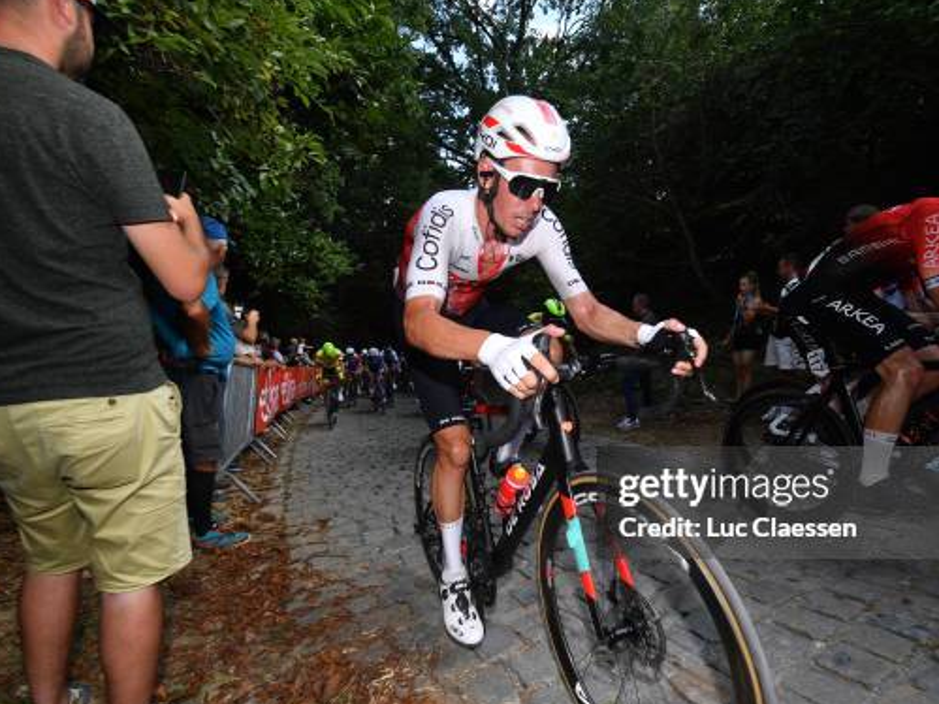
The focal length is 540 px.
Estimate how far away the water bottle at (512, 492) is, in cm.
250.4
